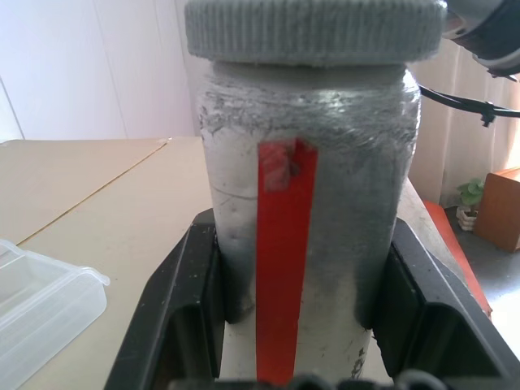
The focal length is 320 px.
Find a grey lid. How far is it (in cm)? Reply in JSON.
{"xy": [329, 32], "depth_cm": 5.2}
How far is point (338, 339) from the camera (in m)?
0.074
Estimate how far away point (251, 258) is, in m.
0.066
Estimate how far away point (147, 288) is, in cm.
6.4
